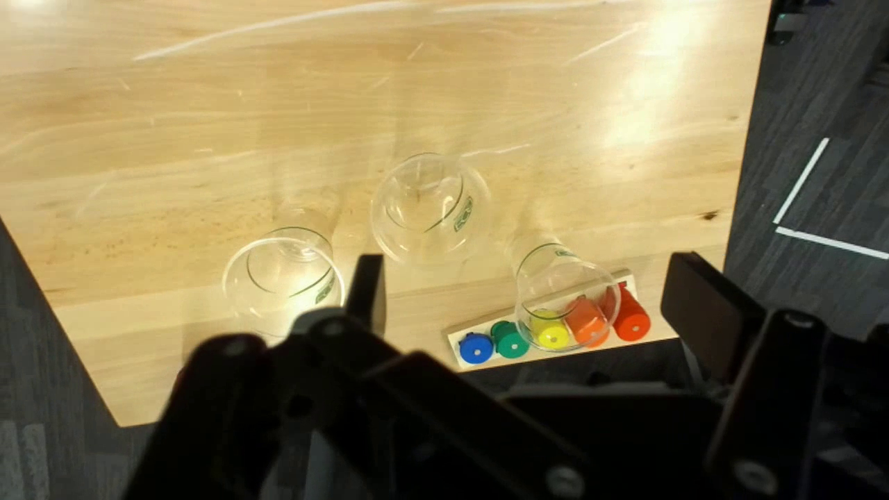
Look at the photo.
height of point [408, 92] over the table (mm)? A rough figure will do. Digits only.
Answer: 0
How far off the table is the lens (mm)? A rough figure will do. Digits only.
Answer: 460
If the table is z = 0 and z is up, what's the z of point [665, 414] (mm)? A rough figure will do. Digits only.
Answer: 399
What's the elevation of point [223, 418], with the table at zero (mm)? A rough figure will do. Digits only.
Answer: 394
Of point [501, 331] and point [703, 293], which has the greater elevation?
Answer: point [703, 293]
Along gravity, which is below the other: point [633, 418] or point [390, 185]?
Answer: point [390, 185]
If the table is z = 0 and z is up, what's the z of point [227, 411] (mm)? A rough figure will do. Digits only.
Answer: 392
